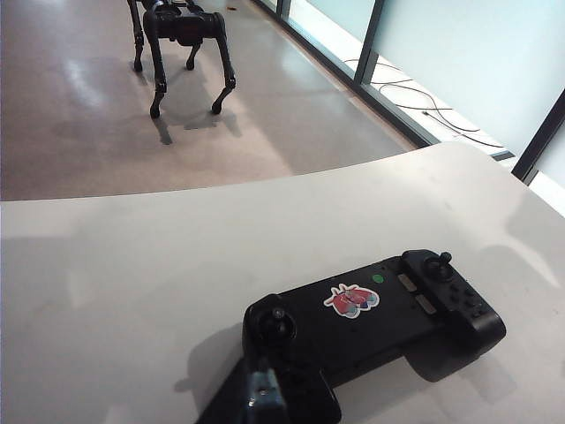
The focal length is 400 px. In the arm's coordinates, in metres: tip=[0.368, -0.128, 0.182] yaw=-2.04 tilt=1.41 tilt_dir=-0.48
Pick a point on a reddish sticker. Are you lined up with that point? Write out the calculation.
Reddish sticker: pixel (351, 299)
Going straight down, the gripper lands: below the image
Offset right in the image ≈ 0.078 m
Offset up in the image ≈ 0.178 m
Image right, in the arm's axes = (cos(yaw), sin(yaw)) = (cos(-2.04), sin(-2.04)) = (-0.452, -0.892)
Image up, in the arm's axes = (-sin(yaw), cos(yaw)) = (0.892, -0.452)
Move = offset right × image right + offset up × image up = 0.078 × (-0.452, -0.892) + 0.178 × (0.892, -0.452) = (0.124, -0.150) m
Target = tip + move = (0.368, -0.128) + (0.124, -0.150) = (0.492, -0.278) m
Distance to move = √(0.124² + (-0.150)²) = 0.195 m
Lined up (within 0.02 m)? 0.195 ≥ 0.02, so no
